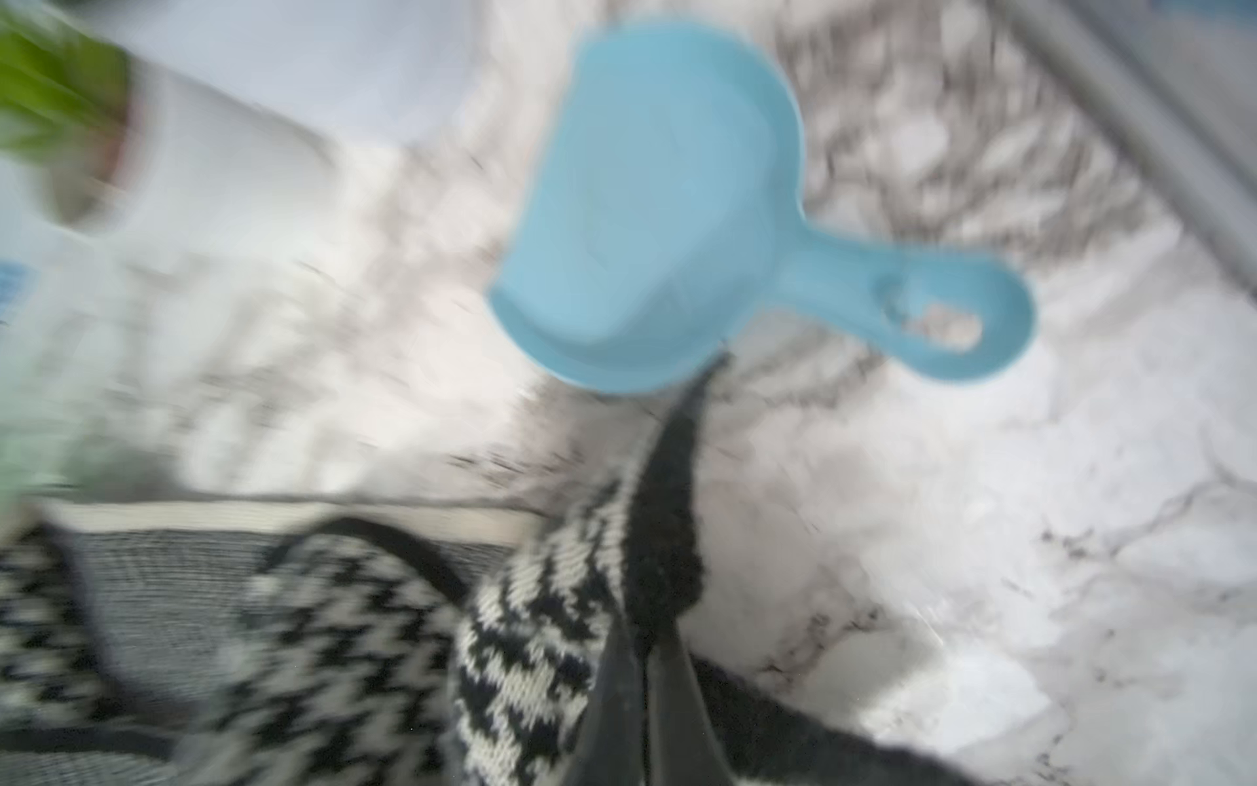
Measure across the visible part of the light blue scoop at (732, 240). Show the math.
Actual span: about 20.2 cm
Edge pixels: (541, 168), (1022, 349)
Span in pixels = sqrt((1022 - 541)^2 + (349 - 168)^2) = 514 px
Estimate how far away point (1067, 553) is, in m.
0.156
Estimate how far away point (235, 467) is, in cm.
28.2
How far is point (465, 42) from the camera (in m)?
0.210
